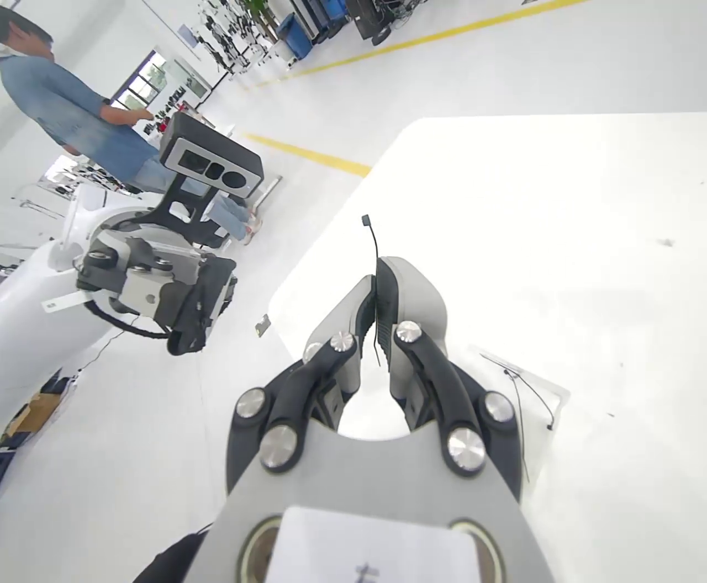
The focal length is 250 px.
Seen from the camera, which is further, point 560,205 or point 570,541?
point 560,205

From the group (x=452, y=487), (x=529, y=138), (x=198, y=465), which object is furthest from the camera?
(x=198, y=465)

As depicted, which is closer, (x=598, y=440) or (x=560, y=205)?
(x=598, y=440)

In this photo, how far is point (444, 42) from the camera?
2.15 meters

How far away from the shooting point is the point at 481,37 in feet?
6.17

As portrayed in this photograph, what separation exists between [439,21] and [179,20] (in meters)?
5.57

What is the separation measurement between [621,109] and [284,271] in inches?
80.35

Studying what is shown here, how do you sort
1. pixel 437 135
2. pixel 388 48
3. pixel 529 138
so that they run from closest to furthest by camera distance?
pixel 529 138, pixel 437 135, pixel 388 48

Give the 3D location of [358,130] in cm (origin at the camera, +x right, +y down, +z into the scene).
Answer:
(-14.5, -129.6, 223.6)

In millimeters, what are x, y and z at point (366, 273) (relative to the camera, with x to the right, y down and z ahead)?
(-15, 1, 459)

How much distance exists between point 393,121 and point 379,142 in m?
0.22

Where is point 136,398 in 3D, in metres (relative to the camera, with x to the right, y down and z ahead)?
(-2.039, 1.082, 2.111)

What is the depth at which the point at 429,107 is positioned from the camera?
1838 millimetres

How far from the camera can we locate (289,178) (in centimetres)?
255.2

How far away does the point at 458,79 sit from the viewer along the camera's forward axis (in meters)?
1.80

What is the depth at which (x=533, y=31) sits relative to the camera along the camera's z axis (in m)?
1.60

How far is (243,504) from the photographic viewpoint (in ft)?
0.16

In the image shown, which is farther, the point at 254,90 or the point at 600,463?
the point at 254,90

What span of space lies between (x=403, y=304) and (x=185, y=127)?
20.9cm

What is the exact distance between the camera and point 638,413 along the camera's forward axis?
0.21 m

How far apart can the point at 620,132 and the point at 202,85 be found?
757.0 centimetres

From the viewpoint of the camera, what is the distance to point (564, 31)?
1.46m

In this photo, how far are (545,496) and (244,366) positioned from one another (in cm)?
176.2
